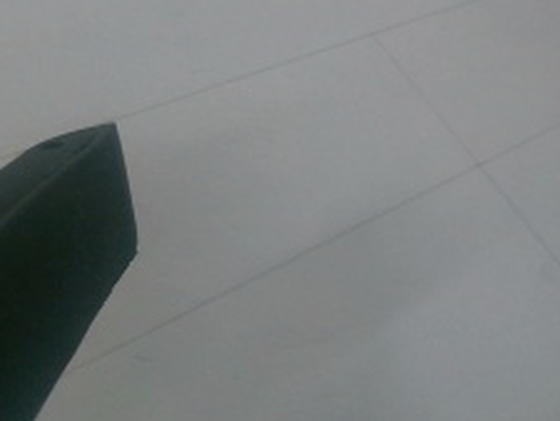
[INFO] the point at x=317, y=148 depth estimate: 241 mm.
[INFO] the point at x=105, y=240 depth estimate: 86 mm.
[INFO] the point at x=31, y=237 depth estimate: 71 mm.
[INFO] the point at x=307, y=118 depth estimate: 250 mm.
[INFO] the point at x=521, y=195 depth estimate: 232 mm.
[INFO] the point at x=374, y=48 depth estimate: 274 mm.
